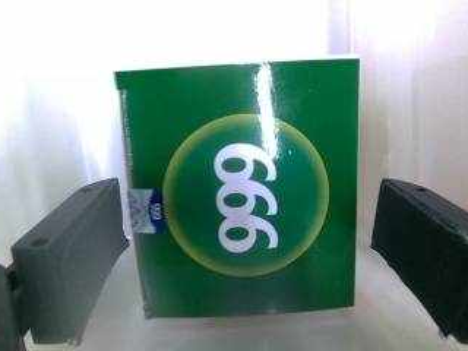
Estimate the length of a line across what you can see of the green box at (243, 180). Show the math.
True size ~ 7.4 cm
Edge pixels: (236, 65), (253, 313)
Apparent size = sqrt((253 - 236)**2 + (313 - 65)**2) = 249 px
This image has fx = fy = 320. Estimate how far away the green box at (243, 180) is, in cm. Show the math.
Distance from the camera = focal length * true size / apparent size = 320 * 7.4 / 249 = 9.5 cm
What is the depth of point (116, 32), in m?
0.178
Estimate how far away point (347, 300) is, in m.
0.091
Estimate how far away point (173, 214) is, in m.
0.106
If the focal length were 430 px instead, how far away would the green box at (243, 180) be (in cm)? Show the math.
Distance from the camera = focal length * true size / apparent size = 430 * 7.4 / 249 = 12.8 cm
